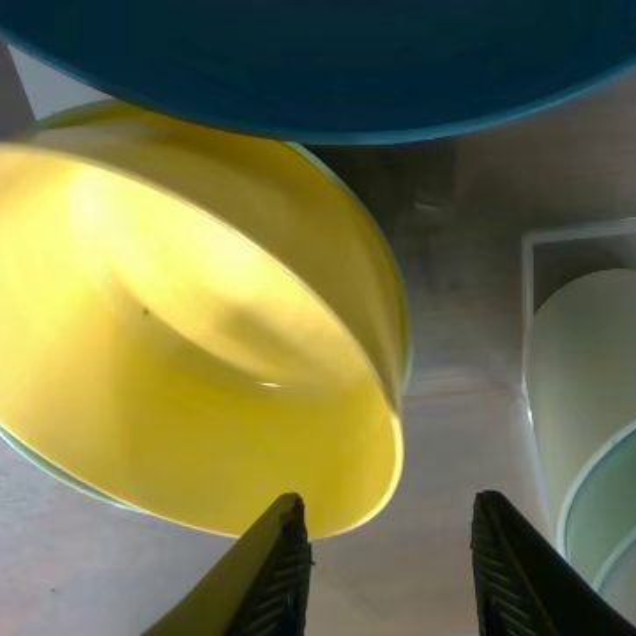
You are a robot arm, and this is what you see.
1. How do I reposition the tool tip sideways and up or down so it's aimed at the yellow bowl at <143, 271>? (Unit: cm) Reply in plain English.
Shift 7.7 cm to the left and 0.8 cm up.
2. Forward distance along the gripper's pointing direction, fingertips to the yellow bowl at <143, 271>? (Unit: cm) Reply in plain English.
Estimated 9.4 cm.
